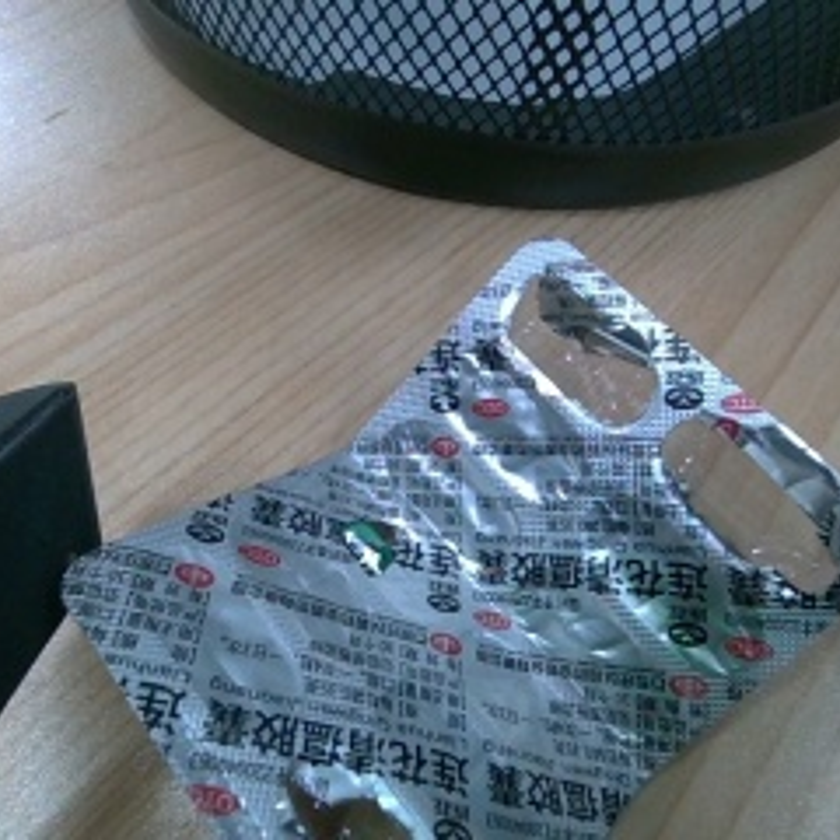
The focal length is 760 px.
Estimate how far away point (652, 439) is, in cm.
9.0
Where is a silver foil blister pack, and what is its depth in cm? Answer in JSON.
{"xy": [439, 631], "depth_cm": 9.0}
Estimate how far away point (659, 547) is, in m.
0.09
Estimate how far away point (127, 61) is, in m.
0.15
